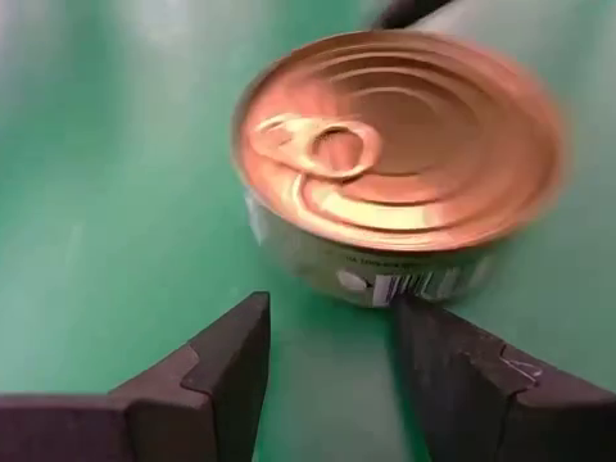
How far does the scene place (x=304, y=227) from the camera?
8.9 cm

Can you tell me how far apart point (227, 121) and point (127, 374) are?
102 mm

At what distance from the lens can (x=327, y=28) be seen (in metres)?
0.202

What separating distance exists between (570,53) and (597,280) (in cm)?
11.9

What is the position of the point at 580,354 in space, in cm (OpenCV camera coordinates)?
(7.1, 3.2, 10.9)

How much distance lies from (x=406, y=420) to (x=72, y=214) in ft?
0.410

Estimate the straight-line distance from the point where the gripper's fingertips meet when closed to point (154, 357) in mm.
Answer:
51

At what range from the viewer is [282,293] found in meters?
0.122

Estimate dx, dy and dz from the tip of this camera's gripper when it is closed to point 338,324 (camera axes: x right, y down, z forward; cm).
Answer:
(0.2, 0.6, 0.6)

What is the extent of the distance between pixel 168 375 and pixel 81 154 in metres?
0.130

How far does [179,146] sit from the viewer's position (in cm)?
16.0

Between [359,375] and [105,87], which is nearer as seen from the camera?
[359,375]

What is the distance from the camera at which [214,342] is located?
7.4 cm

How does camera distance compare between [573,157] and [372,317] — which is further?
[573,157]

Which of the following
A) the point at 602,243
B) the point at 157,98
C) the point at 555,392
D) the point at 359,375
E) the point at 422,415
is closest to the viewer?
the point at 555,392

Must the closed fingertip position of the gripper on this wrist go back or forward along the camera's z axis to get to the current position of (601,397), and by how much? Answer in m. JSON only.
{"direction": "back", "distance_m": 0.052}

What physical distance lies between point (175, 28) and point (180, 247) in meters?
0.136

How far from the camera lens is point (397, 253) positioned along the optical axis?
0.287 feet

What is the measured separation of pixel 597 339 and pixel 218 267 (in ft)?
0.353

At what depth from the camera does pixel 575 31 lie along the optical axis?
0.197 m

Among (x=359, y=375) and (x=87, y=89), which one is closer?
(x=359, y=375)

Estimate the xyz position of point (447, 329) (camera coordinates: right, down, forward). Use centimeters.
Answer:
(2.7, 1.9, 8.0)

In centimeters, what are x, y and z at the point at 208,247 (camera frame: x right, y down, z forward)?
(-3.2, 0.5, 13.2)

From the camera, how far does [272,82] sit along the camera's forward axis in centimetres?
11.4

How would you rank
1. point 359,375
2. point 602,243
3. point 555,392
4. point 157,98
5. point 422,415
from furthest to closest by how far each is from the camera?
point 157,98, point 602,243, point 359,375, point 422,415, point 555,392

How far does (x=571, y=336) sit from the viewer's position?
113 mm

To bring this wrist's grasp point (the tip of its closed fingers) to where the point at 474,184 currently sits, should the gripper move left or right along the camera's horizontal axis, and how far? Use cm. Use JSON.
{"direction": "right", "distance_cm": 3.1}
